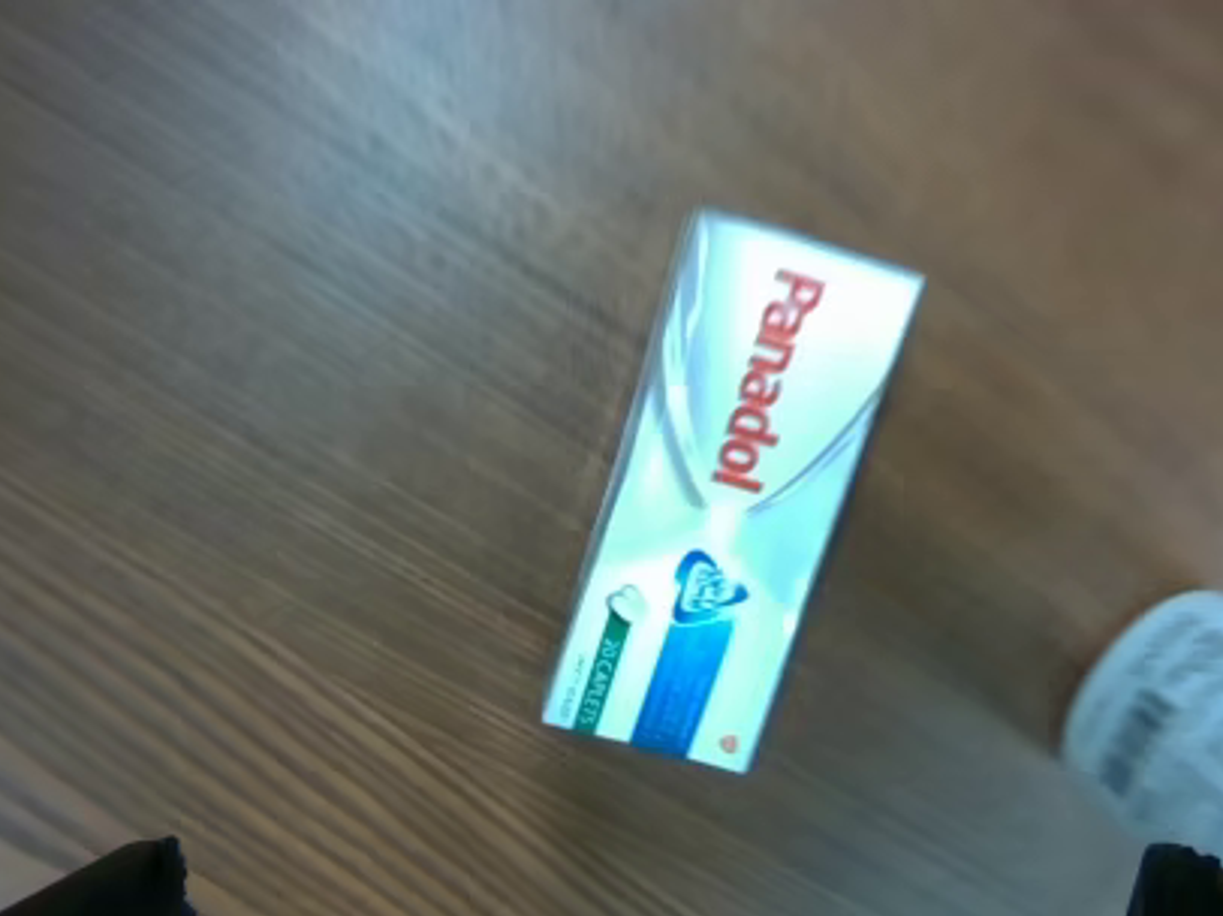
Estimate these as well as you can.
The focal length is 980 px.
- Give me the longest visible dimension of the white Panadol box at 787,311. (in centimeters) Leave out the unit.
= 12.0
